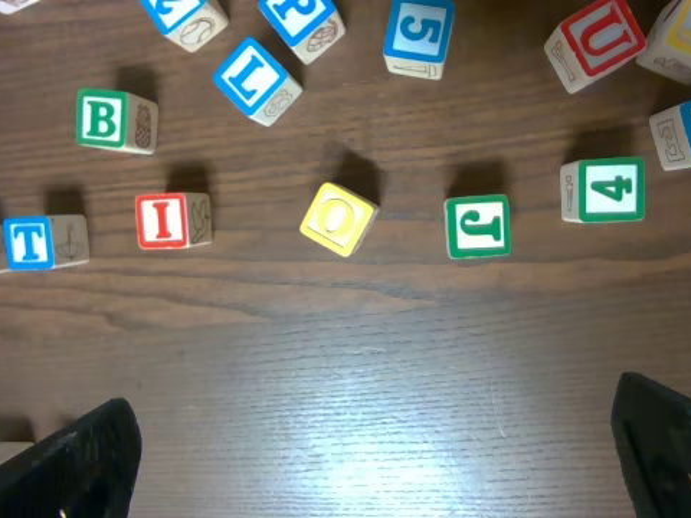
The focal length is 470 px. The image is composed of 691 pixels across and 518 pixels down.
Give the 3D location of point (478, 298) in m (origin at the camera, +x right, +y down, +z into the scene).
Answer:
(0.075, 0.022, 0.260)

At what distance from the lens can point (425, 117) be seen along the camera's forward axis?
0.254 m

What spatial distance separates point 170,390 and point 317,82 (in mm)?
209

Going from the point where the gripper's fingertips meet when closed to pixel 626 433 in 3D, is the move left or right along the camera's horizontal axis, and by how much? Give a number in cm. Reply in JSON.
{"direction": "right", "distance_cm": 5.2}

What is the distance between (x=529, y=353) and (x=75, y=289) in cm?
28.1

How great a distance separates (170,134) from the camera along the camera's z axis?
0.920ft

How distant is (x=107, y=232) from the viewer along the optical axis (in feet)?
0.967

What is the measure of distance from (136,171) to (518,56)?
0.230 metres

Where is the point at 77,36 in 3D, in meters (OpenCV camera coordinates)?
(-0.161, -0.134, 0.284)

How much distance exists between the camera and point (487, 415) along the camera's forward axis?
267 millimetres

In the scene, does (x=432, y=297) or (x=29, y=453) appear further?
(x=432, y=297)

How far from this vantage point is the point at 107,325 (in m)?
0.302

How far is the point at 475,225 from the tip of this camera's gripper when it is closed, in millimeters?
154

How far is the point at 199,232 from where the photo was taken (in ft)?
0.869

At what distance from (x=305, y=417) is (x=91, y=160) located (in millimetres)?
206

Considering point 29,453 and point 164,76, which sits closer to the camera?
point 29,453

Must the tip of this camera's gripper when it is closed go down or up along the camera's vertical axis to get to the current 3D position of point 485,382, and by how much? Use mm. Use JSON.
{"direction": "down", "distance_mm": 36}

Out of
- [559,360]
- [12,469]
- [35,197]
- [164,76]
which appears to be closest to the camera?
[12,469]

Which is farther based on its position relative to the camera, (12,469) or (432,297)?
(432,297)

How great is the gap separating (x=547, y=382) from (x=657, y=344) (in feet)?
0.200

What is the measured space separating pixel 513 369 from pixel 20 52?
352 mm

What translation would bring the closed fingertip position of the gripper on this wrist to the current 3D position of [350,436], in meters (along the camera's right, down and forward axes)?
(0.000, 0.073, 0.188)

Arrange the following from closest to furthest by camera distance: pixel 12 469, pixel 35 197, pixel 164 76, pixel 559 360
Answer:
pixel 12 469
pixel 559 360
pixel 164 76
pixel 35 197

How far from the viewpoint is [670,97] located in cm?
23.1

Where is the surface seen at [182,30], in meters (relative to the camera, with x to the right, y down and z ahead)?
(-0.085, -0.120, 0.246)

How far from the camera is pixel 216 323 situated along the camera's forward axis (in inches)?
11.38

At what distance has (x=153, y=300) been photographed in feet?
0.967
